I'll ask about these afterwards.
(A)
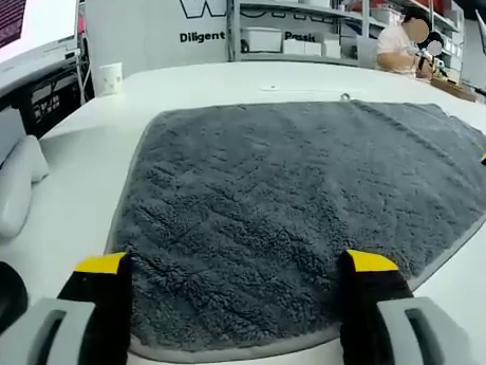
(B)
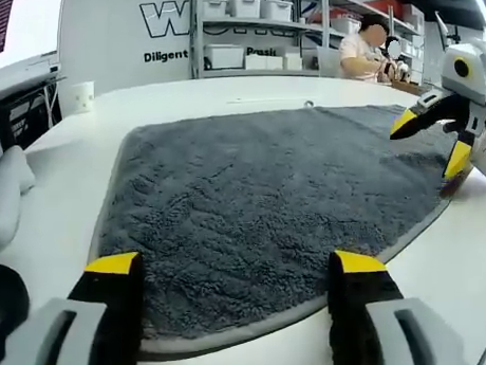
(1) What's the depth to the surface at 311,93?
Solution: Around 62.1 centimeters.
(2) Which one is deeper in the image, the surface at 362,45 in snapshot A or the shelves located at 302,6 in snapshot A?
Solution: The shelves located at 302,6 in snapshot A.
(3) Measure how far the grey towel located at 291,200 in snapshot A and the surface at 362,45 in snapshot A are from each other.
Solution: Close to 185.5 centimeters.
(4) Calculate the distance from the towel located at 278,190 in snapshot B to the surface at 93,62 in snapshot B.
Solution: Roughly 271.8 centimeters in a straight line.
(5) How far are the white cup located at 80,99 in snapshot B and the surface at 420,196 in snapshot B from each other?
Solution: About 72.9 centimeters apart.
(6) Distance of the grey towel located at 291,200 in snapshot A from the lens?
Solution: Close to 16.4 centimeters.
